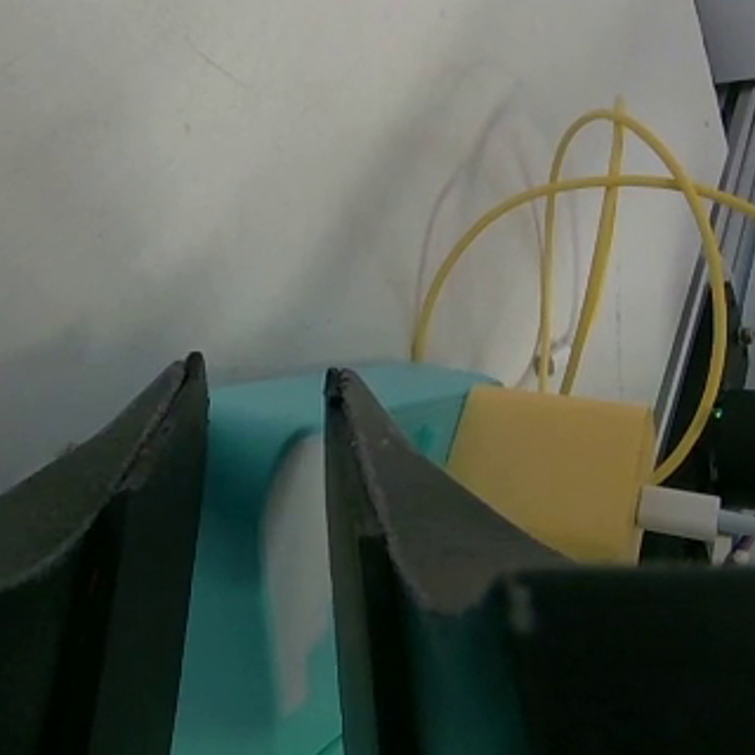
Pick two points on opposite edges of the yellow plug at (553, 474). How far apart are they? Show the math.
Physical size ~ 4.1 cm
Edges: (448, 460), (642, 487)
Size in the image = sqrt((642 - 448)**2 + (487 - 460)**2) = 196 px
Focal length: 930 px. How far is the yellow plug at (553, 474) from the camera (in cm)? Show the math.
Depth = focal length * physical size / size in the image = 930 * 4.1 / 196 = 19.5 cm
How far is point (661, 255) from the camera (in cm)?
47.6
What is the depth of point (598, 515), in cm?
19.0
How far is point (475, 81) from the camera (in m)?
0.315
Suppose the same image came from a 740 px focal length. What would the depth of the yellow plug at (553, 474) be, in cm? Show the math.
Depth = focal length * physical size / size in the image = 740 * 4.1 / 196 = 15.5 cm
